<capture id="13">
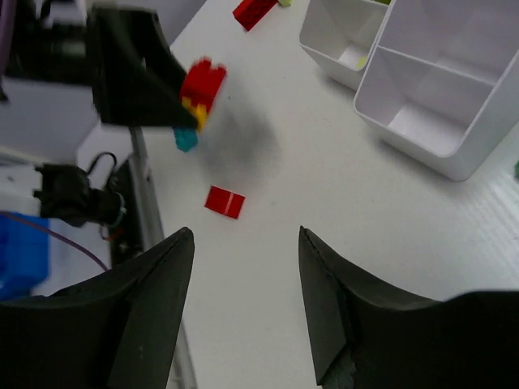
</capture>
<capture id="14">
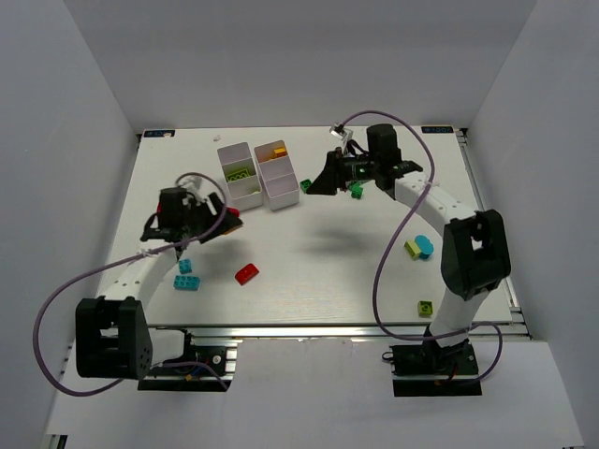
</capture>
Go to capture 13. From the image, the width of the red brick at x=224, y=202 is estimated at 3 cm.
